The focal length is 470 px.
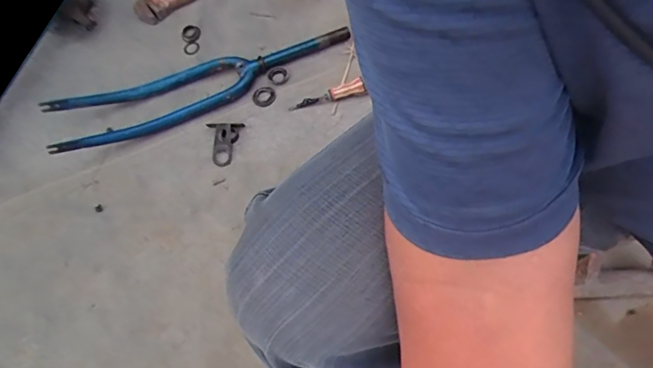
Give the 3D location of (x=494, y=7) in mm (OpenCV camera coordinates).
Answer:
(55, -58, 154)

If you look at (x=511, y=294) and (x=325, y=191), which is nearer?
(x=511, y=294)

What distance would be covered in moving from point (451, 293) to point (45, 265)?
71.8 cm

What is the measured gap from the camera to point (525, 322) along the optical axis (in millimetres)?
231

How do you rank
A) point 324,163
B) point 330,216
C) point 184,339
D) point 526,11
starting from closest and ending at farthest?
point 526,11, point 330,216, point 324,163, point 184,339

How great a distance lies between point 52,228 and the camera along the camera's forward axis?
81.3cm

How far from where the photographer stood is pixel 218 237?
2.614 feet

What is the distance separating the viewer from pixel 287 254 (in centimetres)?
26.1

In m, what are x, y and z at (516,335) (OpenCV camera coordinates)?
(0.093, 0.074, 0.230)

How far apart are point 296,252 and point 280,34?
74.7 centimetres

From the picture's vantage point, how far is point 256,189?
0.851 metres

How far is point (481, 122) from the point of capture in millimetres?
176

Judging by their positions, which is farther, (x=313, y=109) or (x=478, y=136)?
(x=313, y=109)

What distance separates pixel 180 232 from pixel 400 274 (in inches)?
24.56

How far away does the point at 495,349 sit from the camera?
0.756 feet

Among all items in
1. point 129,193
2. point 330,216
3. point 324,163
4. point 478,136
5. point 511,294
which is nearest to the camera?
point 478,136

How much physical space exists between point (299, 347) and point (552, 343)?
134mm

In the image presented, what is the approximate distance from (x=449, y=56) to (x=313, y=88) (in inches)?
28.99

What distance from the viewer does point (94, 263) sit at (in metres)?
0.766

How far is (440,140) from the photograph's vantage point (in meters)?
0.184

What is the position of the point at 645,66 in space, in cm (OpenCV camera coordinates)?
(10.5, -3.9, 15.4)

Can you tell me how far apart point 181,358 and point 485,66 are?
0.675 m

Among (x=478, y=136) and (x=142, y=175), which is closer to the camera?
(x=478, y=136)
